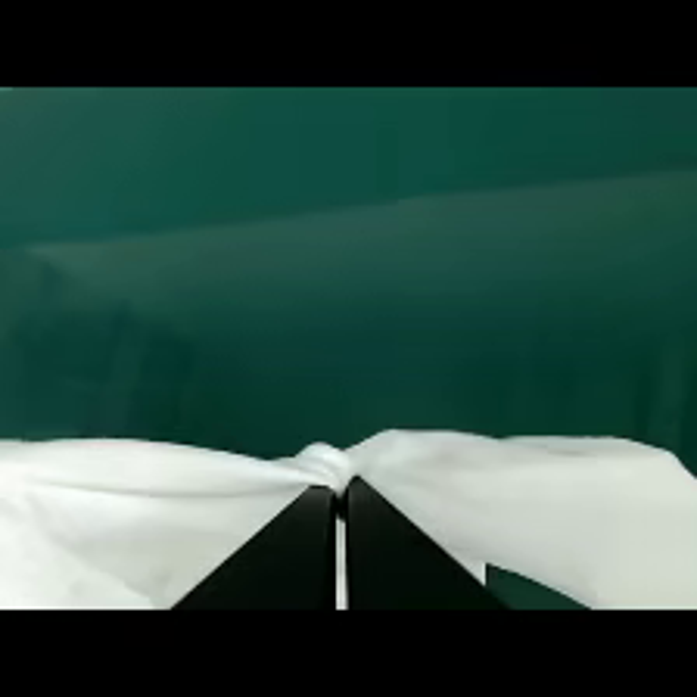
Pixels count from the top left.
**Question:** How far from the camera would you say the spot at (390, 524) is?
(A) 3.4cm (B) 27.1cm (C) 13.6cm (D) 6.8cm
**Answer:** C

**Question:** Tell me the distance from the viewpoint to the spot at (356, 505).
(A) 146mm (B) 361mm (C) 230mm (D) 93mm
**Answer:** A

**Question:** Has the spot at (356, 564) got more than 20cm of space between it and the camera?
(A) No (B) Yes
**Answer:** A

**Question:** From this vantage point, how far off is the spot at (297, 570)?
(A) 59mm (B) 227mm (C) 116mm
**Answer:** C

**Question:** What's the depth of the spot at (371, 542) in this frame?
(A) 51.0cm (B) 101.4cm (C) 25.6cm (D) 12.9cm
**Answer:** D

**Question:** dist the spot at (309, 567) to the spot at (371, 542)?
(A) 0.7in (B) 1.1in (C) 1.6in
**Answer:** A

